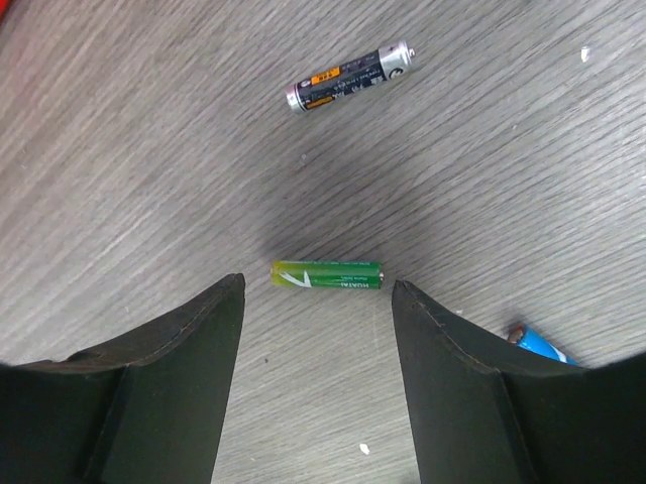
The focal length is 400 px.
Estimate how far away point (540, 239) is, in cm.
13.2
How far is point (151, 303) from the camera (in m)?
0.187
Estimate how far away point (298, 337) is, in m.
0.170
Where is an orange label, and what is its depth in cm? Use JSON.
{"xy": [333, 73], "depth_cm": 12.6}
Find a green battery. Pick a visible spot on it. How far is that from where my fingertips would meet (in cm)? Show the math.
Where the fingertips would meet: at (317, 289), depth ≈ 14.9 cm
Green battery: at (288, 272), depth ≈ 15.3 cm
Ahead = object depth - fingertip depth = 15.3 - 14.9 = 0.4 cm
Right of the fingertips ≈ -1.1 cm
Down from the fingertips ≈ -0.6 cm
Total distance = √(ahead² + right² + down²) = √(0.4² + (-1.1)² + (-0.6)²) = 1.3 cm
